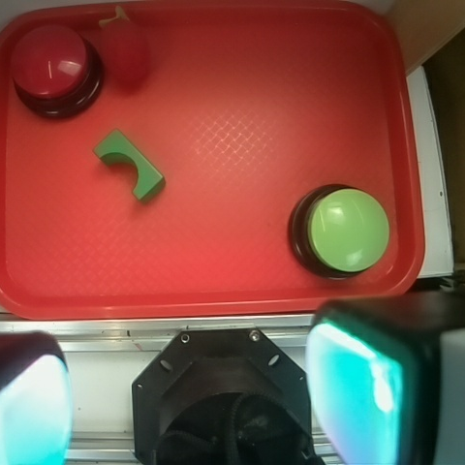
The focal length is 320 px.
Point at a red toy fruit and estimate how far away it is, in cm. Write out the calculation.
Pixel: (127, 50)
Edges: (100, 50), (147, 42)
Apparent span = sqrt((147 - 100)**2 + (50 - 42)**2) = 48 px
Actual span ~ 4.4 cm
Depth = focal length * actual span / apparent span = 320 * 4.4 / 48 = 29.3 cm
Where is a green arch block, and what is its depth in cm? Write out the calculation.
Pixel: (133, 160)
Edges: (104, 138), (156, 193)
Apparent span = sqrt((156 - 104)**2 + (193 - 138)**2) = 76 px
Actual span ~ 6.6 cm
Depth = focal length * actual span / apparent span = 320 * 6.6 / 76 = 27.8 cm
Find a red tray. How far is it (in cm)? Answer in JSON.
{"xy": [217, 281], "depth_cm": 29.6}
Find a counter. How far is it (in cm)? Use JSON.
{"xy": [101, 373], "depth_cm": 28.9}
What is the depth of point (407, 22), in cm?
27.8
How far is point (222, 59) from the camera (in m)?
0.311
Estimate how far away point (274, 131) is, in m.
0.306
